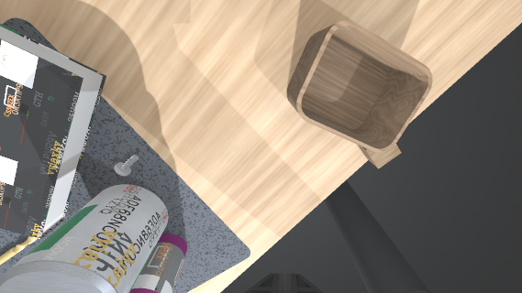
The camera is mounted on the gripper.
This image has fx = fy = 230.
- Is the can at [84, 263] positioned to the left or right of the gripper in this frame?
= left
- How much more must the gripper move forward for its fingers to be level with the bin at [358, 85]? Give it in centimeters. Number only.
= 14.7
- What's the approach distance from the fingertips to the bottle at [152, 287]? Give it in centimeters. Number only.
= 10.0
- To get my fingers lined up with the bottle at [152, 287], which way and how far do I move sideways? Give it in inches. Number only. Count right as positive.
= -4.9
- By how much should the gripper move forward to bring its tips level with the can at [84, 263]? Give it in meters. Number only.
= 0.050
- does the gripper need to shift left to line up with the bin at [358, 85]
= No.
